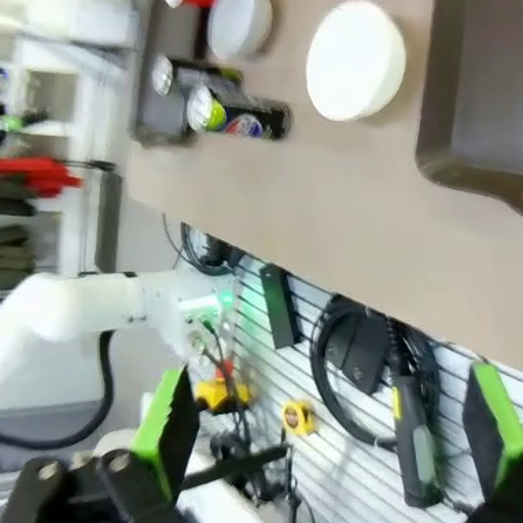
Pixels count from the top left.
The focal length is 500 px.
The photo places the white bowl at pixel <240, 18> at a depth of 59.6cm.
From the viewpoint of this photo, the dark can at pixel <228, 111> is 53.4cm away.
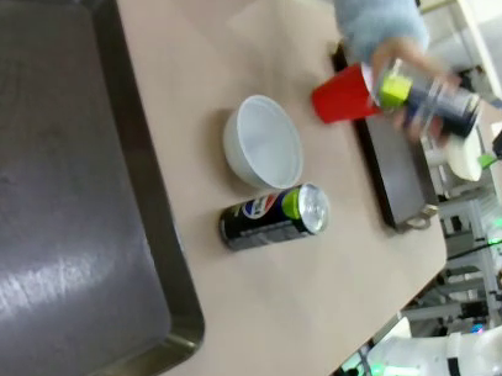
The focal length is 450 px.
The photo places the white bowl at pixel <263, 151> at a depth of 57.0cm.
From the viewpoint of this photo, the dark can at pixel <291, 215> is 44.1cm away.
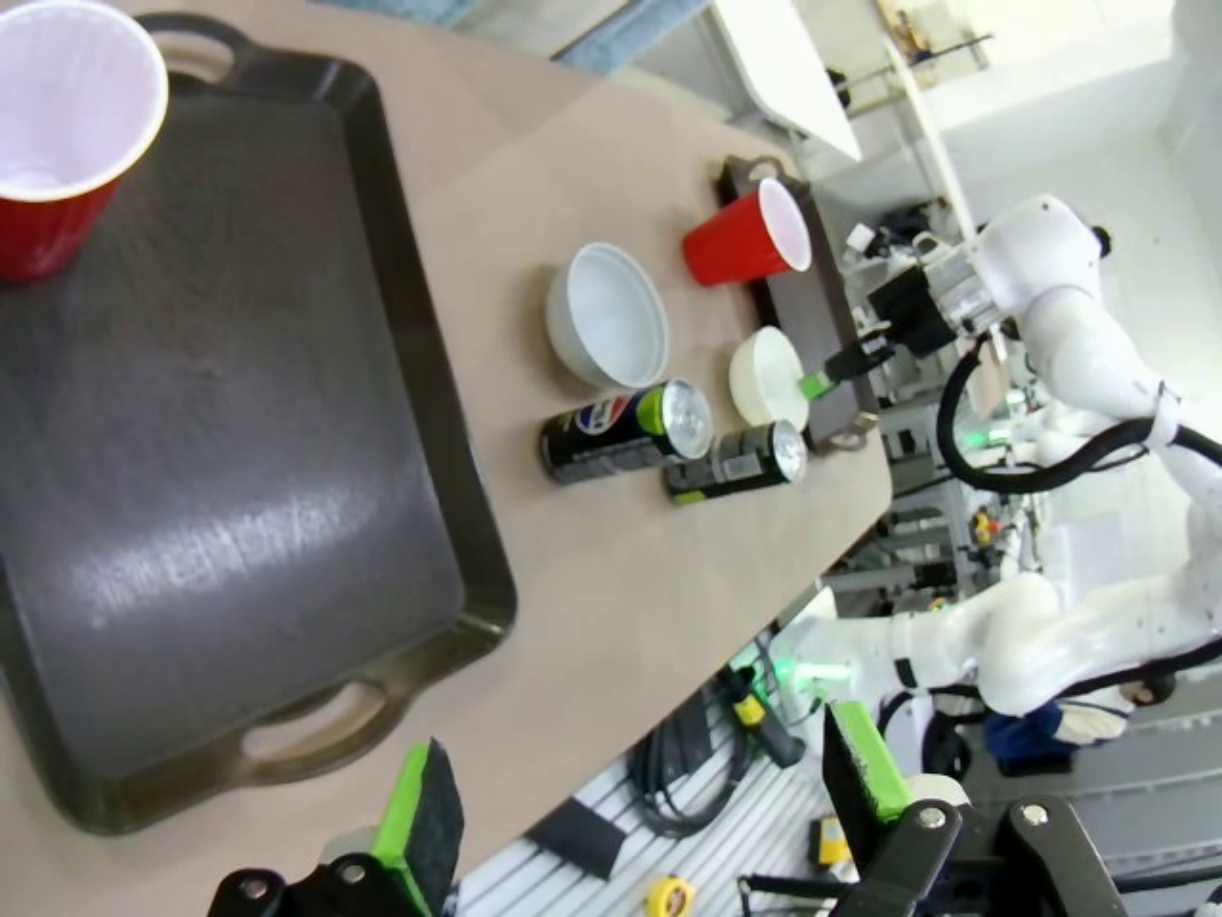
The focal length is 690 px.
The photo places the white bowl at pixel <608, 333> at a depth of 56.9cm.
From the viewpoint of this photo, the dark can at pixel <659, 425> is 43.7cm away.
